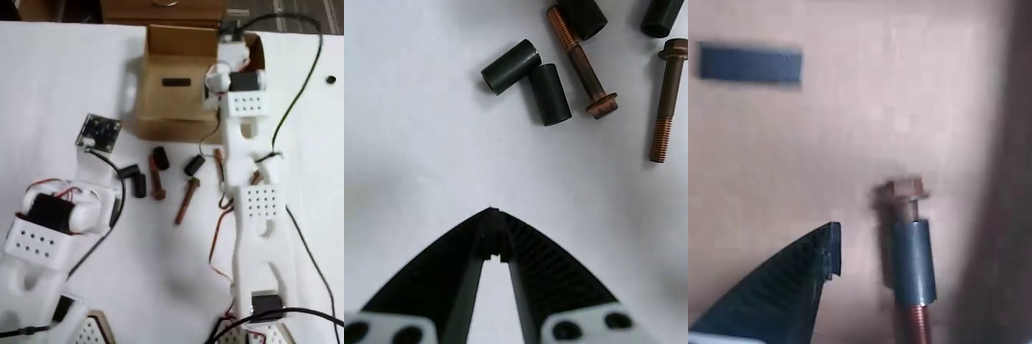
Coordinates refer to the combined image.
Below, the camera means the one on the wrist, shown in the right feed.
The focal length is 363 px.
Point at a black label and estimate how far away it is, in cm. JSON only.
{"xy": [748, 62], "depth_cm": 17.2}
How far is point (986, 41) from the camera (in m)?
0.17
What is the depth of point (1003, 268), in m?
0.17
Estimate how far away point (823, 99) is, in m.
0.17
